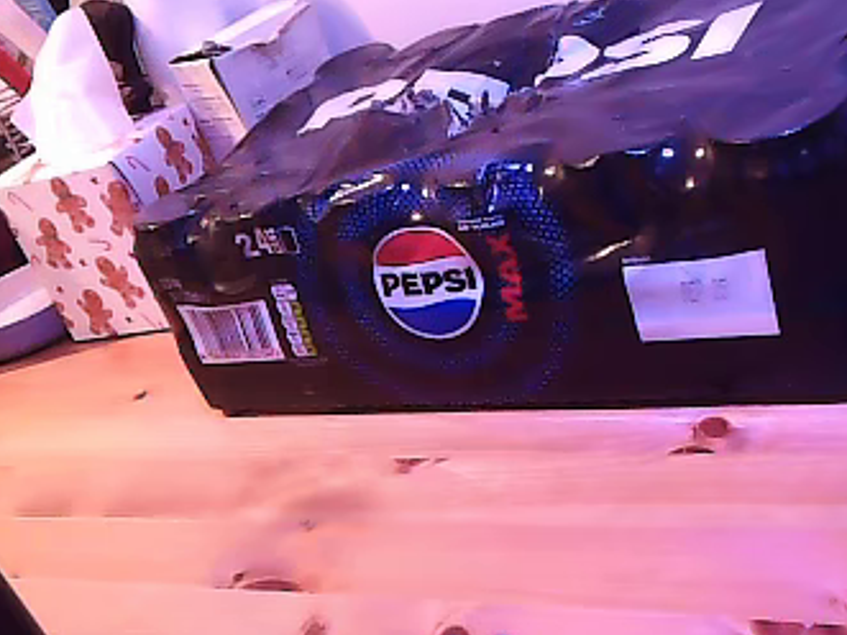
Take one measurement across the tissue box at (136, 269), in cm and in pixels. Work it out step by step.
Real size ≈ 12.0 cm
Edges: (96, 164), (159, 328)
Size in pixels = √((159 - 96)² + (328 - 164)²) = 176 px
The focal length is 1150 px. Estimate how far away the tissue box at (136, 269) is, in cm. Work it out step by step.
Depth = focal length · real size / size in pixels = 1150 · 12.0 / 176 = 78.4 cm
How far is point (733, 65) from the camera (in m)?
0.501
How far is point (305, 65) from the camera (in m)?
0.796
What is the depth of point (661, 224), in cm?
47.0
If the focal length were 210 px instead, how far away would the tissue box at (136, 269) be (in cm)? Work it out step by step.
Depth = focal length · real size / size in pixels = 210 · 12.0 / 176 = 14.3 cm
